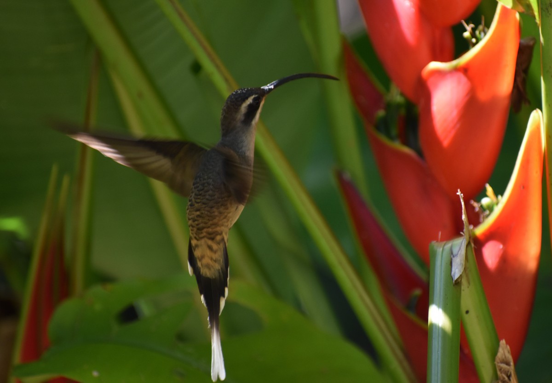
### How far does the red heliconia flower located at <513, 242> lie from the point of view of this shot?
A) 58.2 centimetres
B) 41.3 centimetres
B)

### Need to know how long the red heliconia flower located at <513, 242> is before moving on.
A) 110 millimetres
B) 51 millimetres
A)

